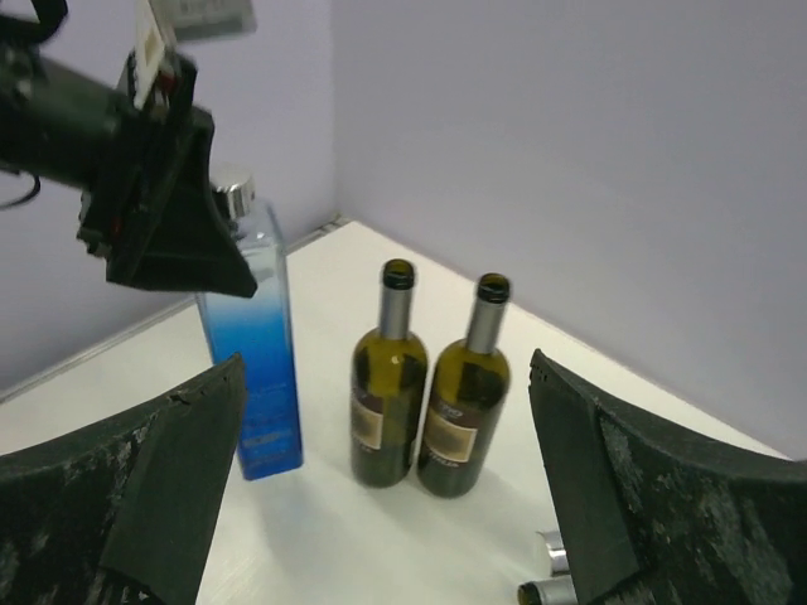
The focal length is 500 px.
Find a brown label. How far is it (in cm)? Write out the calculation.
Position in the image: (449, 429)
Edge pixels: (425, 424), (474, 440)
Size in pixels = √((474 − 425)² + (440 − 424)²) = 52 px
Real size ≈ 5.2 cm
Distance = focal length × real size ÷ size in pixels = 500 × 5.2 ÷ 52 = 50.0 cm
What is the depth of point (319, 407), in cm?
64.2
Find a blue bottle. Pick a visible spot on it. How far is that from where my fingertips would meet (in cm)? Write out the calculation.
Where the fingertips would meet: at (386, 370), depth ≈ 14.9 cm
Blue bottle: at (250, 327), depth ≈ 35.1 cm
Forward = object depth − fingertip depth = 35.1 − 14.9 = 20.2 cm
Right of the fingertips ≈ -10.5 cm
Down from the fingertips ≈ -0.4 cm
Total distance = √(forward² + right² + down²) = √(20.2² + (-10.5)² + (-0.4)²) = 22.8 cm
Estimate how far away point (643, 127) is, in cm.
58.0
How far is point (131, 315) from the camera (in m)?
0.757
